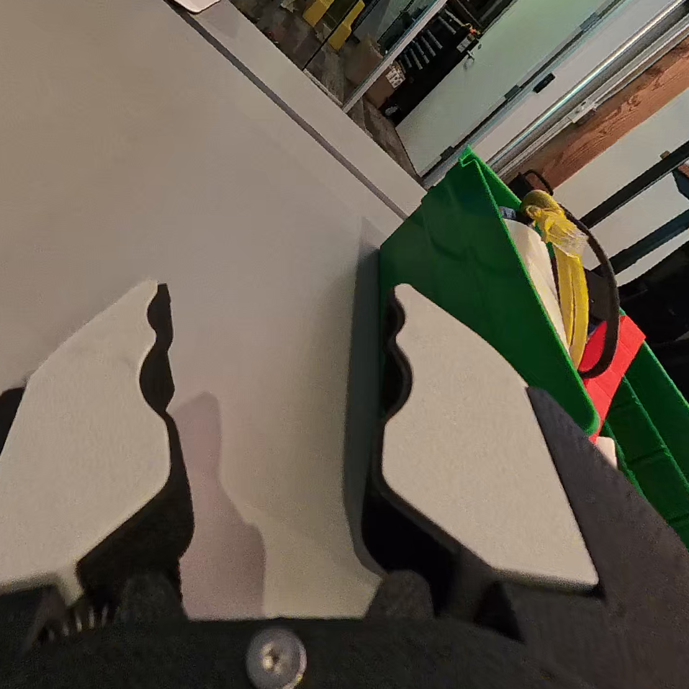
What's the range from the camera to point [420, 336]? No need to be exact. Say it as you would aloud.
Four inches

How far from the camera would you say point [252, 262] is? No need to be exact. Say it as you would aloud.
Eleven inches

Checking: how far is point [36, 203] from my camera right now? No need to be exact. Say it as you would aloud.
Seven inches

For this image, determine the depth of point [207, 257]. No need to be exact. Say it as you would aloud.
Nine inches

is point [116, 427] closer than 6 inches to the camera
Answer yes or no.
Yes

So how far is point [36, 203] from point [207, 257]? No need to be exact. Say it as you would aloud.
Three inches

For this image, determine the depth of point [624, 522]. No need to be exact. Say it as you would aloud.
Three inches

